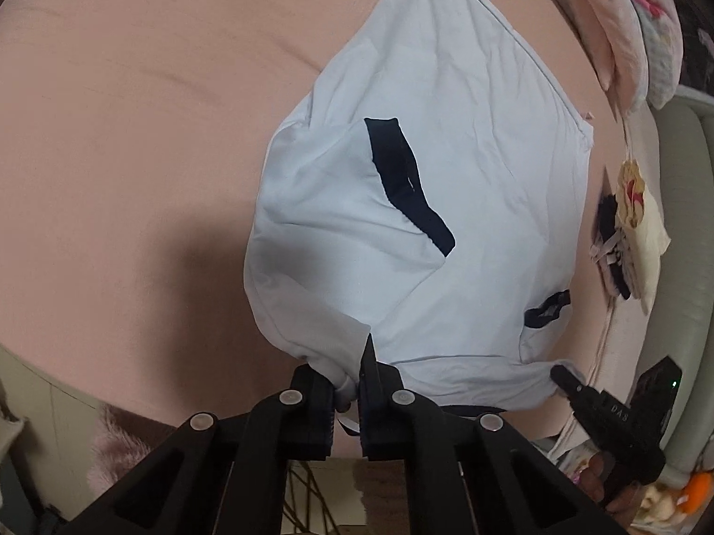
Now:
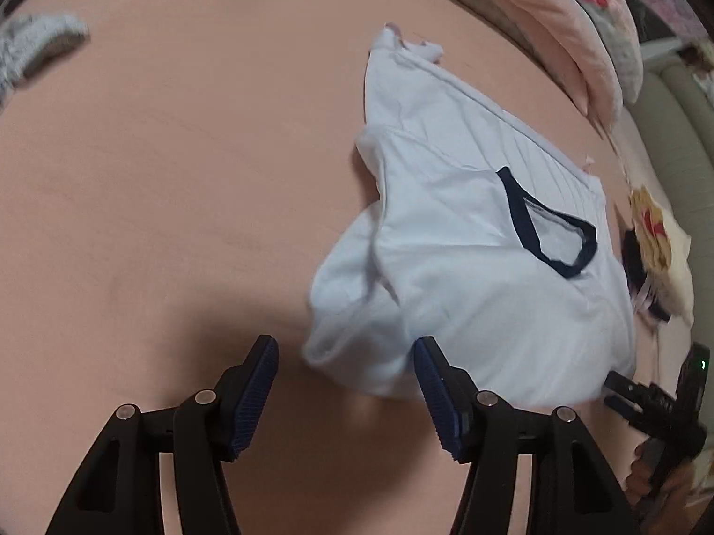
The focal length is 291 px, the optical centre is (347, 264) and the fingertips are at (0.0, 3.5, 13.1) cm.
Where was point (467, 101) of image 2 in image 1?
[480, 6]
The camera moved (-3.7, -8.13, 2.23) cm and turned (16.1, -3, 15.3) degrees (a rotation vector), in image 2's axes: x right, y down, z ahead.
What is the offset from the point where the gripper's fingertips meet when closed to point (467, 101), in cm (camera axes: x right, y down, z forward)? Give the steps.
Match in image 1: (480, 6)
Lens distortion: too large to triangulate
Estimated depth ≈ 22.5 cm
Right of the camera ≈ 11.4 cm
Down from the camera ≈ -15.4 cm
From the fingertips = (right, down, depth) − fingertips = (11.4, -15.4, 22.5) − (0.0, 3.5, 13.1) = (11.4, -18.9, 9.4) cm
Between the fingers? no
